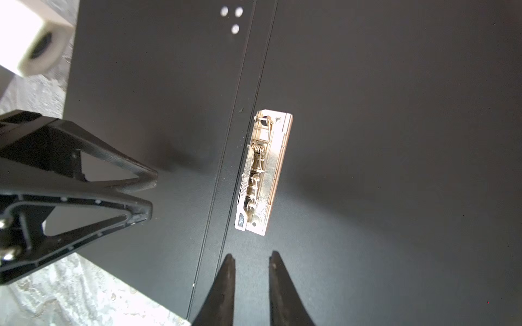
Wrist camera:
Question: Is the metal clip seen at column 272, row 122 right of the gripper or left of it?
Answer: right

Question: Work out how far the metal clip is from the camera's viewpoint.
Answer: 6.2 inches

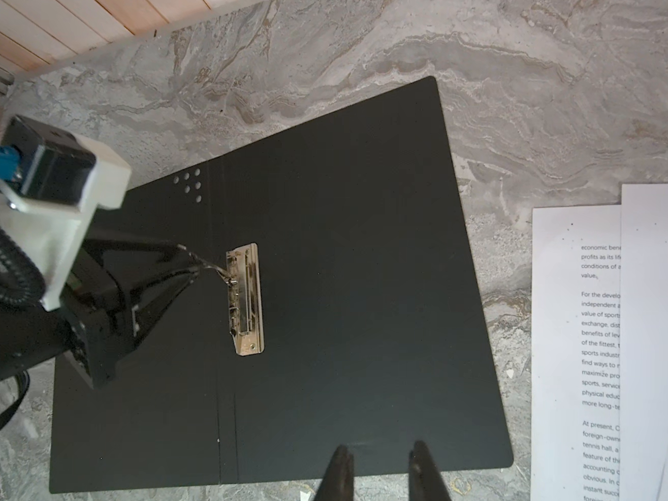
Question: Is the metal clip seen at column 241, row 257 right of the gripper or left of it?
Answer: left

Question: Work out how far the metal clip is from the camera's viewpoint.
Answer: 13.5 inches

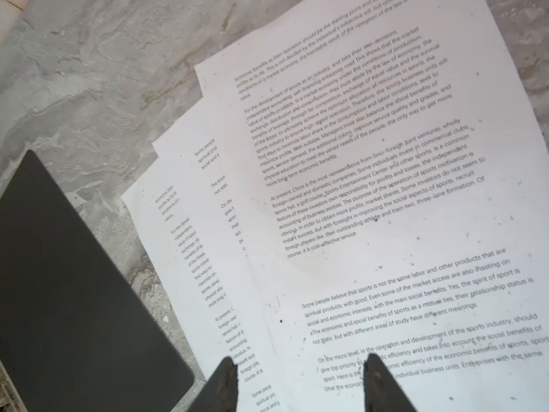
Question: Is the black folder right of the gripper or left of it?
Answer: left

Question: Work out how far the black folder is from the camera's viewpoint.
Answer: 11.7 inches

